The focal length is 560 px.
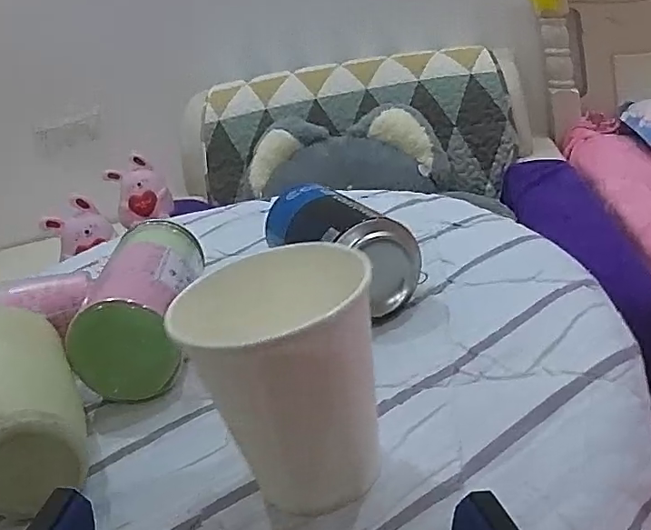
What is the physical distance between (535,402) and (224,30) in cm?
125.4

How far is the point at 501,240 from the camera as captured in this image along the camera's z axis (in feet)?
1.290

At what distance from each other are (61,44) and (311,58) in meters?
0.686

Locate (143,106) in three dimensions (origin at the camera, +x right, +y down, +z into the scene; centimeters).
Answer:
(-46.5, -42.9, 139.0)

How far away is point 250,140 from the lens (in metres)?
1.178

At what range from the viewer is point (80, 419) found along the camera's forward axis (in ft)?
0.783

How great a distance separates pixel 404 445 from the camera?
227mm

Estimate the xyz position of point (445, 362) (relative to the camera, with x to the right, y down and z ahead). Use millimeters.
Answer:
(61, 48, 276)

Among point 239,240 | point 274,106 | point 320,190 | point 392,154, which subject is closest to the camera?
point 320,190

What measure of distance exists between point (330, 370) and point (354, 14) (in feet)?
3.947

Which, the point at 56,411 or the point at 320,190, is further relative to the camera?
the point at 320,190

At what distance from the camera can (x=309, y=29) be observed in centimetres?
123.9

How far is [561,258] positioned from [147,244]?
10.95 inches

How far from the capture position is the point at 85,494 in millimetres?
231

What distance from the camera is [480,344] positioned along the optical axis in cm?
28.5

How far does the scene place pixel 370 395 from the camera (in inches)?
7.67

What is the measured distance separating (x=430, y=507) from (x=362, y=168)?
86.9 cm

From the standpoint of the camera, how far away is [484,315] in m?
0.310

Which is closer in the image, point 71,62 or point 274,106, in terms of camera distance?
point 274,106

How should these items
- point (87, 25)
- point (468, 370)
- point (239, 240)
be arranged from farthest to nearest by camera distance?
point (87, 25), point (239, 240), point (468, 370)

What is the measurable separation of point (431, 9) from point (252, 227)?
909 mm

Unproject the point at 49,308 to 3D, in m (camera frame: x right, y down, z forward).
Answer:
(-0.180, 0.025, 0.336)

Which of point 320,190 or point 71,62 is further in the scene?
point 71,62
